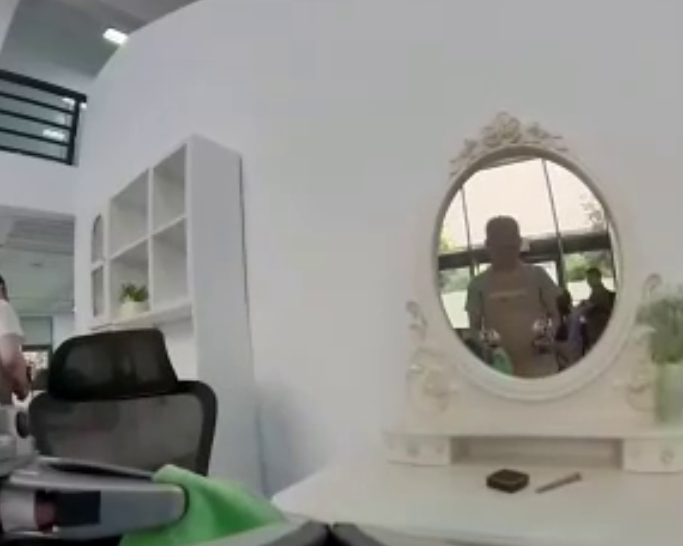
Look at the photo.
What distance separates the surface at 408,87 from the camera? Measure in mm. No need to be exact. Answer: 1088
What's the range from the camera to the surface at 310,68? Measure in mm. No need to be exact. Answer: 1334
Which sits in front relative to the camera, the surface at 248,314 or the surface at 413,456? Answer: surface at 413,456
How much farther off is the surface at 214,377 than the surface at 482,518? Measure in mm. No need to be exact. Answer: 698
